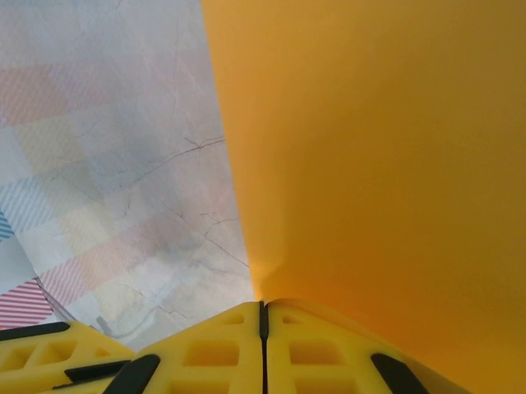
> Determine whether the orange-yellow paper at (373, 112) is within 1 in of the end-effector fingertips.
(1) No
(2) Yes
(1) No
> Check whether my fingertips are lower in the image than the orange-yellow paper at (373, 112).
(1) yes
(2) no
(1) yes
